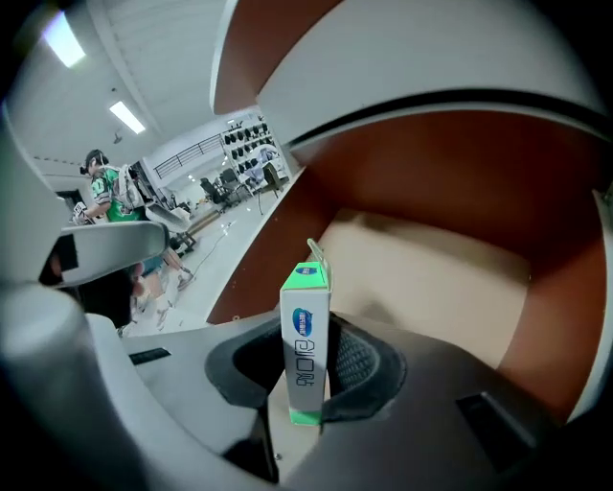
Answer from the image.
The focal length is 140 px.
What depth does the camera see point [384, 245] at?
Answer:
17.9 centimeters
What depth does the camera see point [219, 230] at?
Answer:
238.3 centimeters
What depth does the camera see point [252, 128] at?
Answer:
329.1 centimeters
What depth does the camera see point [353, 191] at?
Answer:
19.0 centimeters
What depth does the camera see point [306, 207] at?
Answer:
22.0 centimeters
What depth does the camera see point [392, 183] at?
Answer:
13.4 centimeters
